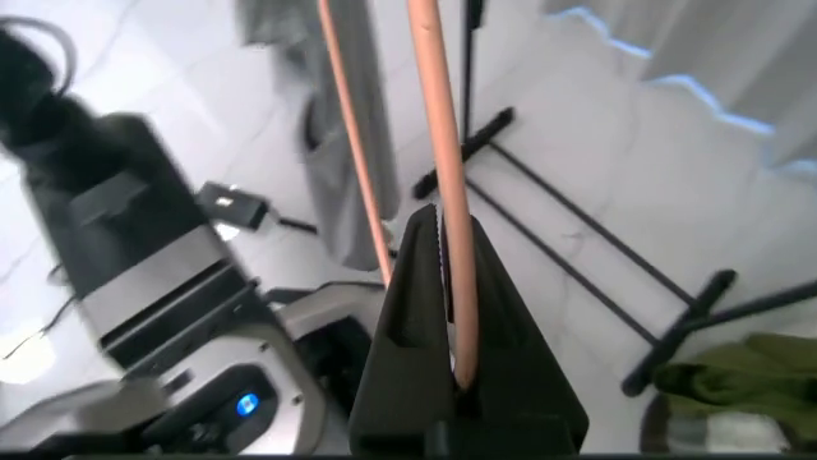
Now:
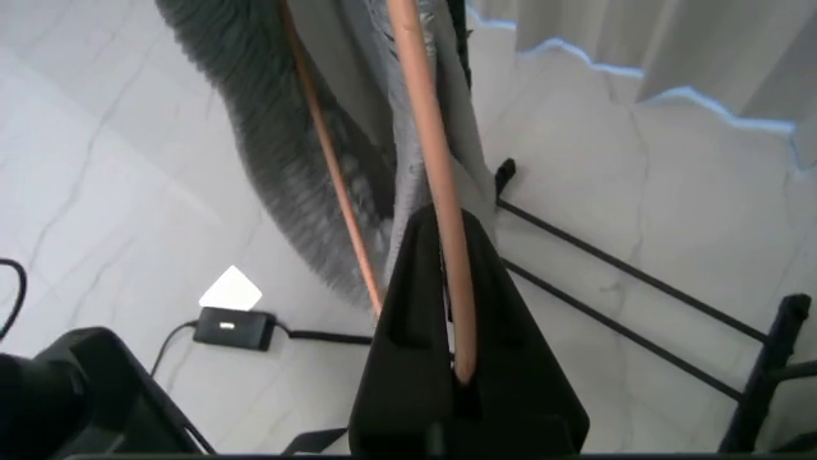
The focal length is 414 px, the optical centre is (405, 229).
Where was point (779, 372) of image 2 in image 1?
[692, 324]
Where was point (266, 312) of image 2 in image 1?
[261, 198]
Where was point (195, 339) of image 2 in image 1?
hidden
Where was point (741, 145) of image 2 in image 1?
[720, 137]
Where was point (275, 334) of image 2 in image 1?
[266, 218]
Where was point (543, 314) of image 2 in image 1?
[509, 249]
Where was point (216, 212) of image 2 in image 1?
[231, 103]
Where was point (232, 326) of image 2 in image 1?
[229, 203]
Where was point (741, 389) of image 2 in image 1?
[658, 336]
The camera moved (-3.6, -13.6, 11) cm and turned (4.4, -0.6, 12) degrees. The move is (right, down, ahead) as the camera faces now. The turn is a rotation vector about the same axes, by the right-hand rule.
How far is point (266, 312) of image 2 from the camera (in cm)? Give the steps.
Match in image 1: (261, 198)
Lens distortion: small
With the camera's turn undone = (261, 198) rotated by (-4.4, 0.6, -12) degrees = (266, 260)
Shift in y = 260 − 312 = -52 px
Pixels from centre = 260 − 229 = 31 px
Depth = (focal length × move down − pixels from centre × move ahead) ÷ shift = (414 × (-13.6) − 31 × 11) ÷ (-52) = (-5630.4 − 341) ÷ (-52) = -5971.4 ÷ (-52) = 114.8 cm
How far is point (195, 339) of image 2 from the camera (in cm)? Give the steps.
Match in image 1: hidden, so can't triangulate
Depth ≈ 110.9 cm
